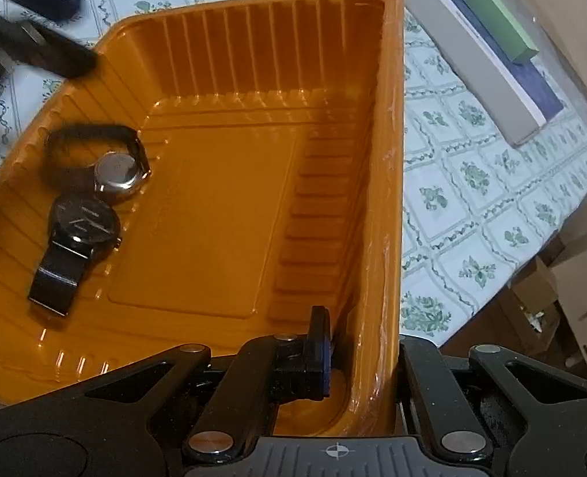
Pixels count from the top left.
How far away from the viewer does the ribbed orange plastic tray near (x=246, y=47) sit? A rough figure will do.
27 centimeters

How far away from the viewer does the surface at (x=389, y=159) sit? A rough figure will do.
15 centimeters

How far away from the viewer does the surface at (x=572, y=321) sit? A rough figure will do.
121 centimeters

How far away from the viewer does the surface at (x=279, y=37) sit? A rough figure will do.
26 centimeters

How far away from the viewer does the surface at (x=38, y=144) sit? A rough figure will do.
21 centimeters

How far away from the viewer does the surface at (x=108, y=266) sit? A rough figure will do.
22 centimeters

